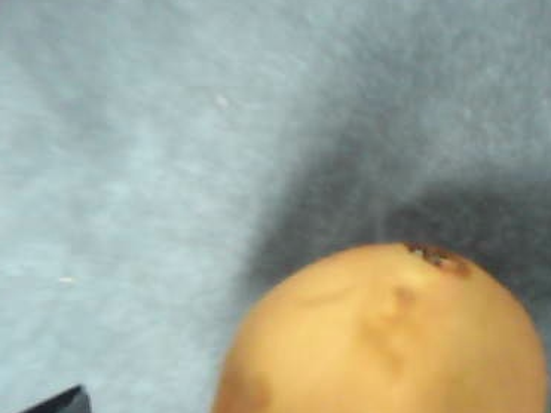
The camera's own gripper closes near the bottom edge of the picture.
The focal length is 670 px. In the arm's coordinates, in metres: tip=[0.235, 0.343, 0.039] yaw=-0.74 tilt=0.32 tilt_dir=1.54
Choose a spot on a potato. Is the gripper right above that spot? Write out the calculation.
Potato: at (377, 410)
Spot straight below the gripper: (331, 403)
Gap right in the image ~ 0.012 m
Gap up in the image ~ 0.009 m
Image right, in the arm's axes = (cos(yaw), sin(yaw)) = (cos(-0.74), sin(-0.74)) = (0.738, -0.674)
Image up, in the arm's axes = (-sin(yaw), cos(yaw)) = (0.674, 0.738)
Move = gap right * image right + gap up * image up = 0.012 * (0.738, -0.674) + 0.009 * (0.674, 0.738) = (0.015, -0.001) m
Goal = tip + move = (0.235, 0.343) + (0.015, -0.001) = (0.250, 0.342) m
Length of the move = sqrt(0.015**2 + (-0.001)**2) = 0.015 m
Lined up (within 0.02 m)? 0.015 < 0.02, so yes
